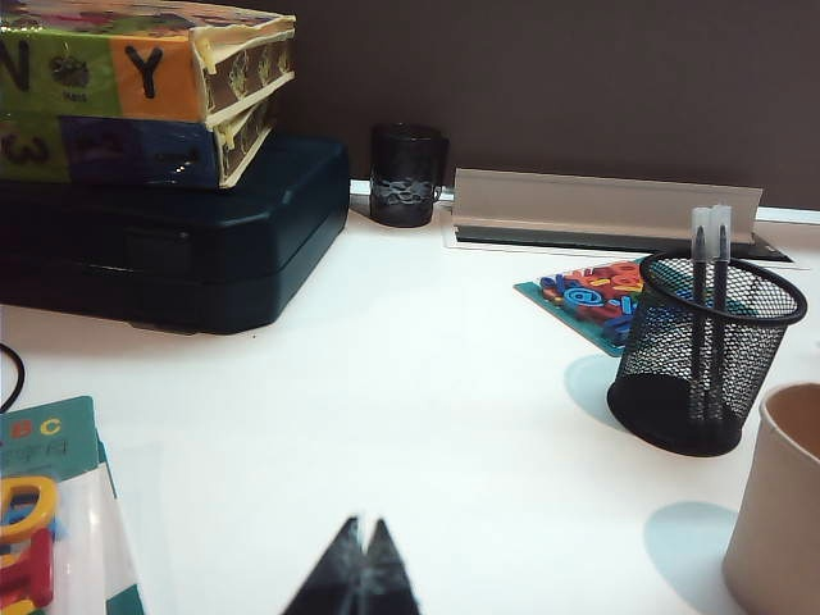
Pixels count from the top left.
Distance-wise, which is closer to the fingertips: the alphabet card or the pen container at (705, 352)?
=> The pen container sits closer.
After a 50 cm push forward along its pointing axis, is the end effector still shy of the dark case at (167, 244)? Return a boolean.
=> False
is the dark case left of the jaws
Return a boolean.
=> True
